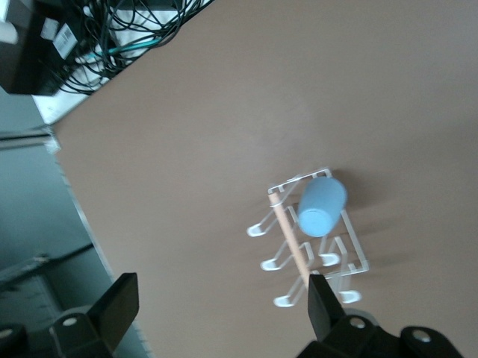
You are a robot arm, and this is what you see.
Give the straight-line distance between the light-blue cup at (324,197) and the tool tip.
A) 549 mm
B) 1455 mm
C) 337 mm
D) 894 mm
C

